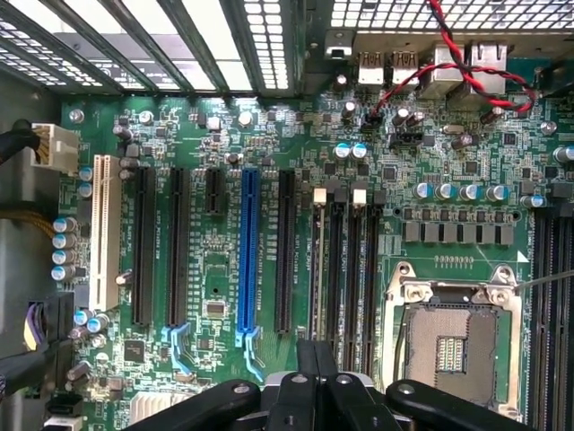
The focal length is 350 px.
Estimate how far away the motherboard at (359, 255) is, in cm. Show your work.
True size ~ 27.2 cm
Edge pixels: (58, 264), (533, 251)
Size in pixels = sqrt((533 - 58)**2 + (264 - 251)**2) = 475 px
Depth = focal length * true size / size in pixels = 350 * 27.2 / 475 = 20.0 cm
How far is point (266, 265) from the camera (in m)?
0.204
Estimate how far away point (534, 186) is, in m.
0.196
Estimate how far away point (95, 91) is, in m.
0.203
